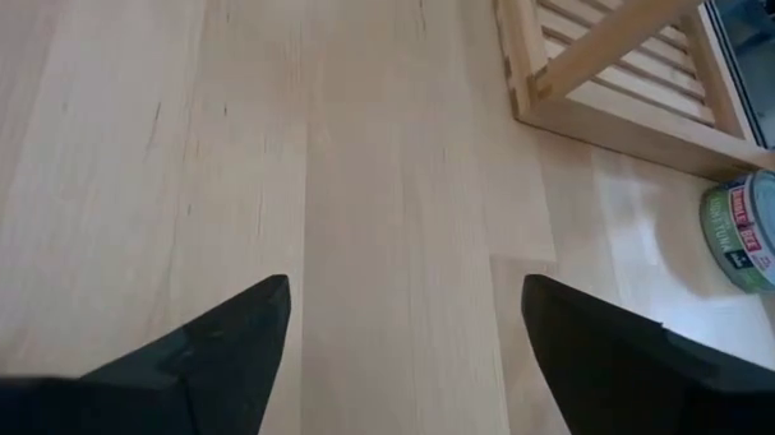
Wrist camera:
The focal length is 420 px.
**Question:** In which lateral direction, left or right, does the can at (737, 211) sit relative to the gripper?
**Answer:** right

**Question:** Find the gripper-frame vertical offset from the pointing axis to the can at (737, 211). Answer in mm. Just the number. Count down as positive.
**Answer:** 32

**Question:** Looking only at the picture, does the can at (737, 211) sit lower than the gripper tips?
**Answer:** no

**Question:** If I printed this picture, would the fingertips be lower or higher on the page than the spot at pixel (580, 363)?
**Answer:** higher

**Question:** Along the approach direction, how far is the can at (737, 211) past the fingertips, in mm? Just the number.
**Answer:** 176

